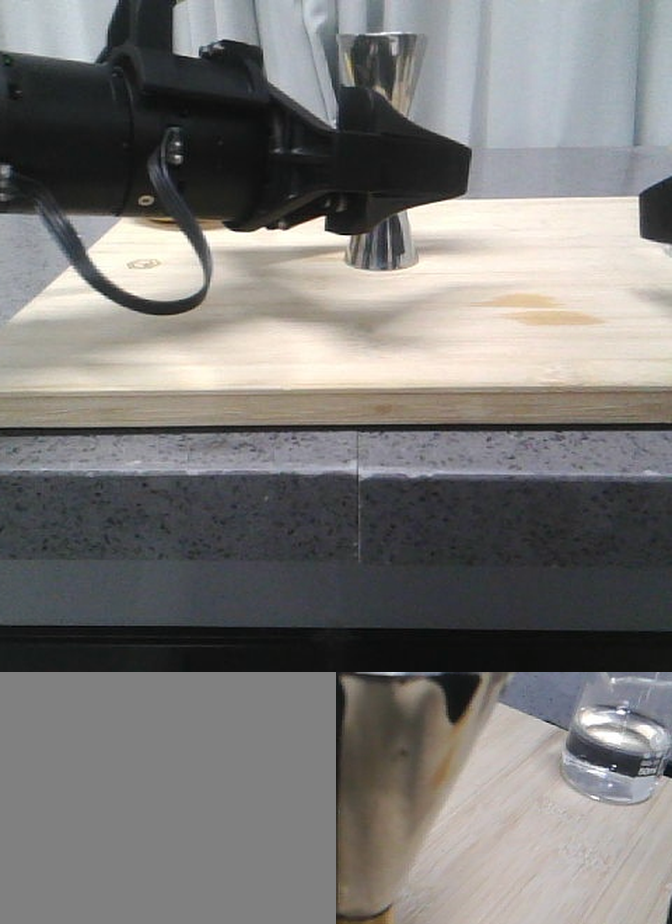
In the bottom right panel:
I'm trying to figure out how much farther back pixel x=549, y=804 is than pixel x=558, y=895. Any idea?
Options: 4.5 cm | 2.3 cm | 0.6 cm | 1.2 cm
4.5 cm
How far away from the viewer does the jigger seen at x=367, y=788 sit?
Options: 8.5 cm | 16.7 cm
8.5 cm
Camera-to-pixel x=354, y=745 range?
Options: 15.8 cm | 1.9 cm | 3.8 cm | 7.8 cm
7.8 cm
Determine the distance from the jigger seen at x=367, y=788 to pixel x=549, y=804.
Options: 38.9 cm | 83.8 cm | 180.6 cm | 18.1 cm
18.1 cm
Give me the depth of pixel x=555, y=739.
Options: 49.8 cm | 31.1 cm
31.1 cm
So how far away from us is pixel x=504, y=715 in this picture?
Options: 52.0 cm | 32.3 cm
32.3 cm
Camera-to-pixel x=498, y=757 range?
Options: 28.6 cm | 13.7 cm
28.6 cm
the depth at pixel x=342, y=707?
Options: 7.3 cm | 3.4 cm
7.3 cm
